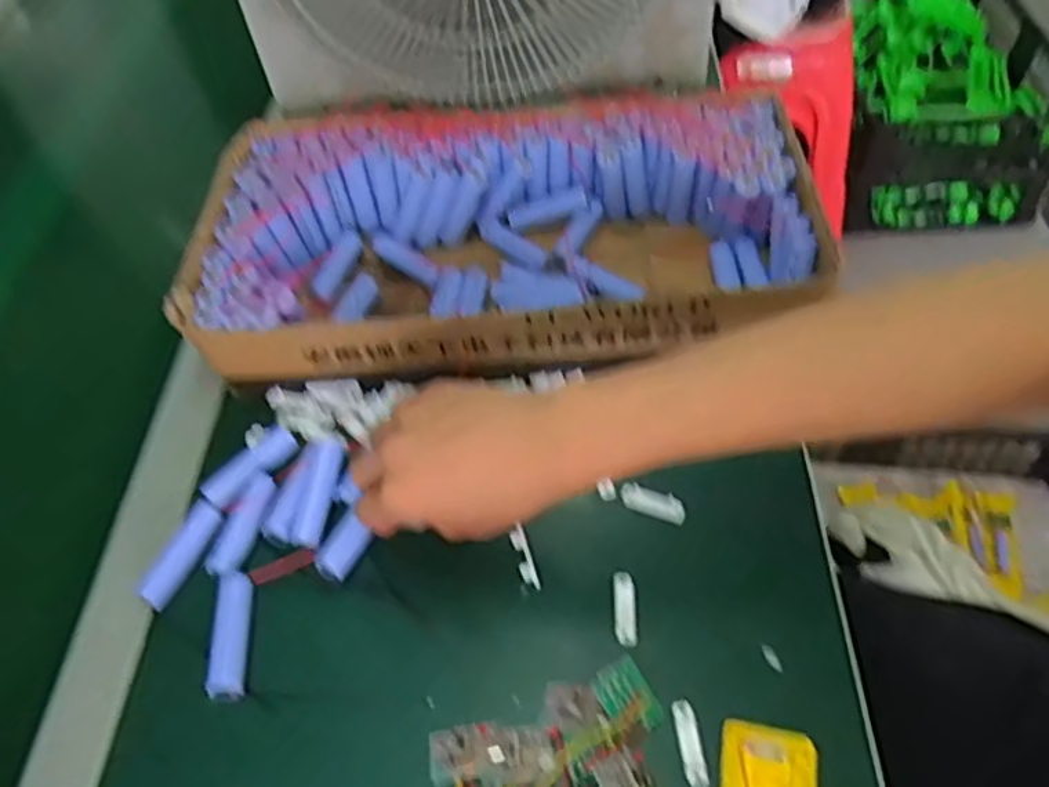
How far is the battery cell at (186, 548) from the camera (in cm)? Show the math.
Opposite edges: (213, 506), (147, 603)
Real size ≈ 7.2 cm
Size in the image = √((213 - 147)² + (603 - 506)²) = 117 px
Focal length ≈ 820 px
Distance = focal length · real size / size in the image = 820 · 7.2 / 117 = 50.5 cm
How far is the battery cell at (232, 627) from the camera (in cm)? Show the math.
Opposite edges: (236, 571), (223, 699)
Real size ≈ 7.4 cm
Size in the image = √((236 - 223)² + (699 - 571)²) = 129 px
Distance = focal length · real size / size in the image = 820 · 7.4 / 129 = 47.0 cm
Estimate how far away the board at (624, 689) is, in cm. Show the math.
Opposite edges: (609, 664), (649, 730)
Real size ≈ 4.1 cm
Size in the image = √((649 - 609)² + (730 - 664)²) = 77 px
Distance = focal length · real size / size in the image = 820 · 4.1 / 77 = 43.7 cm
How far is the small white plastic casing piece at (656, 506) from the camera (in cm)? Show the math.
Opposite edges: (619, 492), (685, 513)
Real size ≈ 4.4 cm
Size in the image = √((685 - 619)² + (513 - 492)²) = 69 px
Distance = focal length · real size / size in the image = 820 · 4.4 / 69 = 52.3 cm
